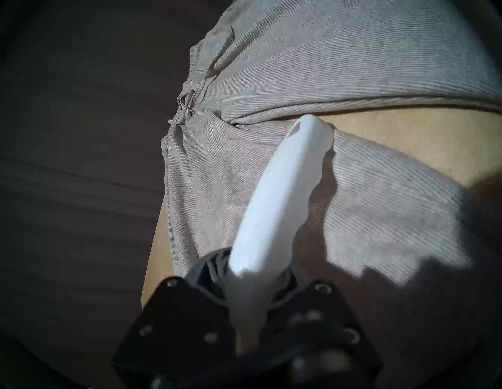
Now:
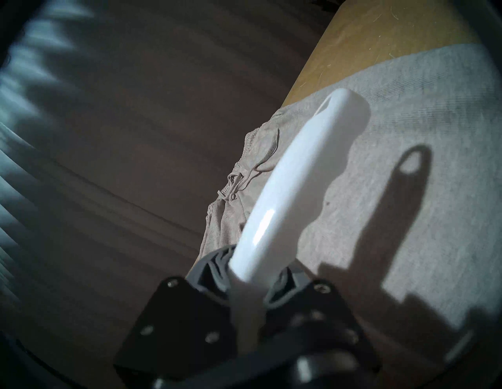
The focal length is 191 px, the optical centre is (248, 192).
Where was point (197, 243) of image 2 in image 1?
[157, 202]
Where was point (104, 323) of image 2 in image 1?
[85, 313]
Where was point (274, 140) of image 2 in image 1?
[228, 36]
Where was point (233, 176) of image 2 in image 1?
[184, 97]
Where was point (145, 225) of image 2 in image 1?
[95, 195]
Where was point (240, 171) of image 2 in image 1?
[192, 88]
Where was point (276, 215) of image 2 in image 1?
moved
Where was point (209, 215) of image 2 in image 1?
[164, 148]
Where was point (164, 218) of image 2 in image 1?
[113, 184]
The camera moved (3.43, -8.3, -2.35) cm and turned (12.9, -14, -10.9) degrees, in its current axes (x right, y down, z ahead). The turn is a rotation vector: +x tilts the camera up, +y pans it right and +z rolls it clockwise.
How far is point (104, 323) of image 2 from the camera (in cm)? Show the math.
Same point in image 1: (85, 313)
Lens distortion: too large to triangulate
Depth ≈ 118.8 cm
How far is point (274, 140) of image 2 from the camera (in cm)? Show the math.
Same point in image 1: (228, 36)
Lens distortion: too large to triangulate
Depth ≈ 33.4 cm
